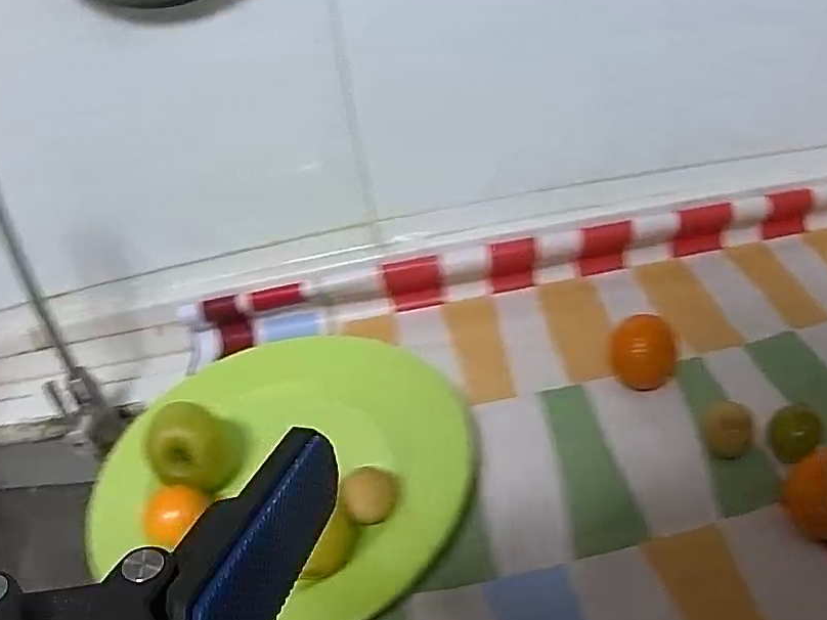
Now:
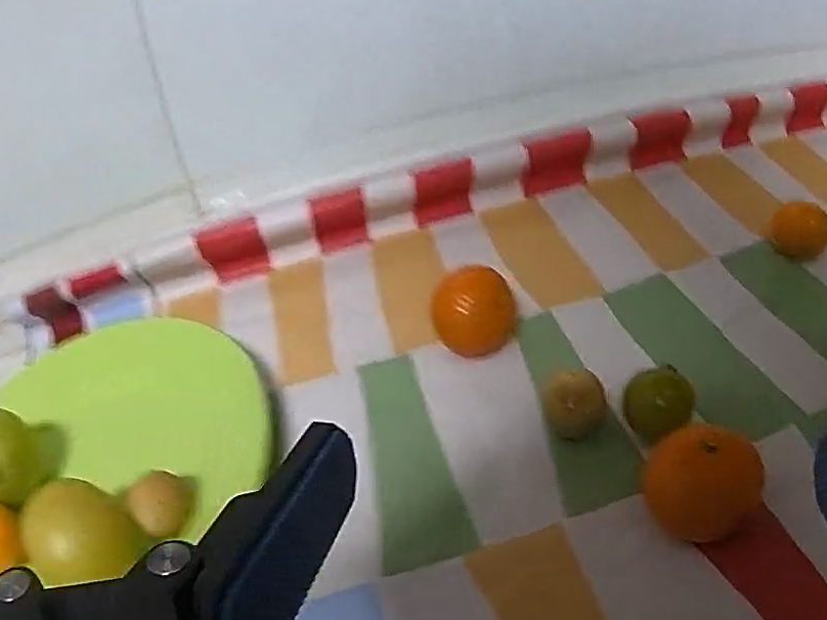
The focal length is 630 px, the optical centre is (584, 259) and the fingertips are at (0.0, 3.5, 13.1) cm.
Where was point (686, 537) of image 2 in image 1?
[814, 536]
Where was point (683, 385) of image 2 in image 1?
[815, 421]
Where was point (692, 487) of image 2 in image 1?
[826, 494]
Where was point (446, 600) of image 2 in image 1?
[627, 577]
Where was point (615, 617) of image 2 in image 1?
[759, 594]
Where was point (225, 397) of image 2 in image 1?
[418, 410]
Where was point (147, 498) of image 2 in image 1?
[361, 491]
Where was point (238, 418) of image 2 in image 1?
[433, 429]
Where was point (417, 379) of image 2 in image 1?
[591, 405]
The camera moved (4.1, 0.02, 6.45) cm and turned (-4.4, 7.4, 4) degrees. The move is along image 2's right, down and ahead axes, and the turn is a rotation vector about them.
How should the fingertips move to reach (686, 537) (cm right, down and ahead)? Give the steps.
Same point in image 1: (814, 536)
Lens distortion: too large to triangulate
Estimated depth ≈ 19.4 cm
Right of the camera ≈ 3.4 cm
Down from the camera ≈ 9.3 cm
From the fingertips = (right, down, depth) − fingertips = (3.4, 9.3, 19.4) − (0.0, 3.5, 13.1) = (3.4, 5.8, 6.3) cm
Between the fingers? no
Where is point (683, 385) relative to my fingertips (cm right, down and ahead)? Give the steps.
Same point in image 1: (815, 421)
Lens distortion: too large to triangulate
Estimated depth ≈ 23.9 cm
Right of the camera = (x − centre x) × depth ÷ focal length = (683 − 584) × 23.9 ÷ 630 = 3.8 cm
Down from the camera = (y − centre y) × depth ÷ focal length = (385 − 259) × 23.9 ÷ 630 = 4.8 cm
From the fingertips = (right, down, depth) − fingertips = (3.8, 4.8, 23.9) − (0.0, 3.5, 13.1) = (3.8, 1.3, 10.8) cm
Between the fingers? no
